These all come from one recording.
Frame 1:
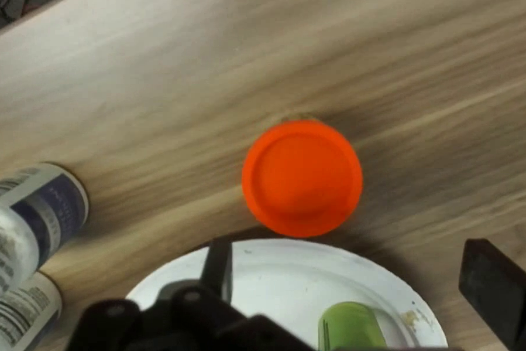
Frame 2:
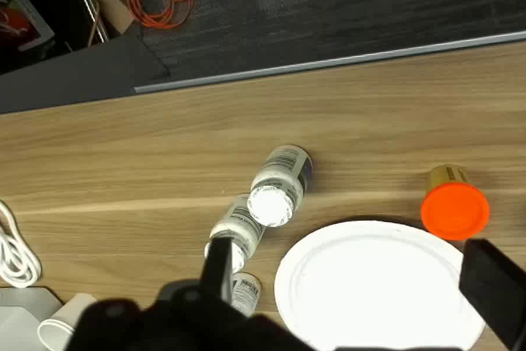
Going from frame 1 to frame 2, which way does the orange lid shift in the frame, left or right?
right
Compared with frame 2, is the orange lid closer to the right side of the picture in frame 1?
no
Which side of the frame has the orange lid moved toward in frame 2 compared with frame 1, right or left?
right
